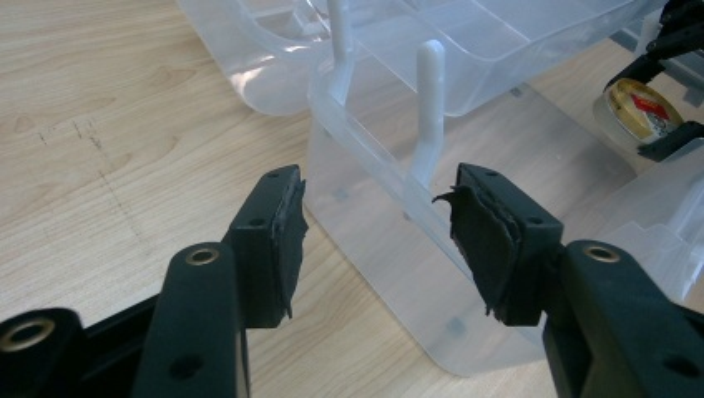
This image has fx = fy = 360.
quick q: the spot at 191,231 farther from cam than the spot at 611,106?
No

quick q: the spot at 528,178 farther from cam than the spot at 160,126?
Yes

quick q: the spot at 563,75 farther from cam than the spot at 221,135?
Yes

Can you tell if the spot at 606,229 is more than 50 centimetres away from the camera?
No

